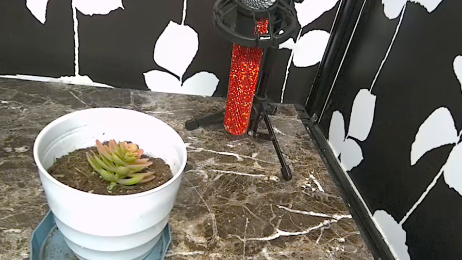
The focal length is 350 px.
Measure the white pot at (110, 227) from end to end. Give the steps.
Physical span: about 15.0 cm
Endpoints: (95, 108), (143, 257)
Span in the image = sqrt((143 - 95)^2 + (257 - 108)^2) = 157 px
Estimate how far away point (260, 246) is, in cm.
44.1
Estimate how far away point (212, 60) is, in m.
0.670
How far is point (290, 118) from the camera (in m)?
0.689
